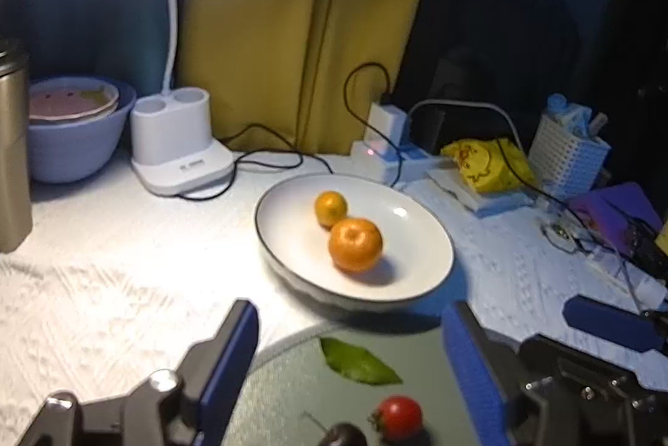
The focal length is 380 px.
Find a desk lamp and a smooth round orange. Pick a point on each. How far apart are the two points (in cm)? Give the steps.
Desk lamp: pixel (177, 156), depth: about 37.4 cm
Smooth round orange: pixel (356, 240), depth: about 29.5 cm
Offset across the image: about 20.6 cm
Depth offset = 37.4 - 29.5 = 7.9 cm
Distance = sqrt(offset across the image^2 + depth offset^2) = sqrt(20.6^2 + 7.9^2) = 22.1 cm
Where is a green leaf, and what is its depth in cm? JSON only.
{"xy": [356, 362], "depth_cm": 23.8}
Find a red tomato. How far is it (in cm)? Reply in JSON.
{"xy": [397, 419], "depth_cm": 18.6}
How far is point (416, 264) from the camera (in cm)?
33.8
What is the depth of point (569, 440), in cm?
5.4
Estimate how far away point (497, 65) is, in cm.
59.1
